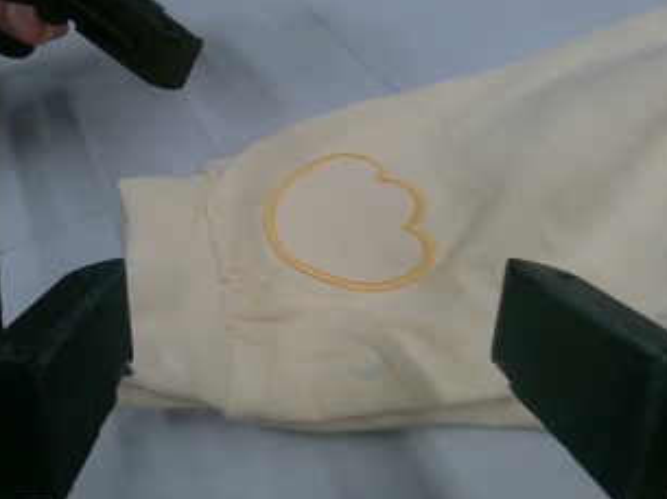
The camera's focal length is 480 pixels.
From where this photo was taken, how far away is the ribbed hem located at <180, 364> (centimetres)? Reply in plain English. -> Roughly 13.6 cm from the viewpoint.
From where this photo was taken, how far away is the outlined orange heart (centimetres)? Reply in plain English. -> Roughly 15.5 cm from the viewpoint.
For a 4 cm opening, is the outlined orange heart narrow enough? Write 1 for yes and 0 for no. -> 0
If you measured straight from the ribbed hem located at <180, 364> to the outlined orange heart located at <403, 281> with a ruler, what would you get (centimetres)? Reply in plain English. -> Looks like 7.5 cm.
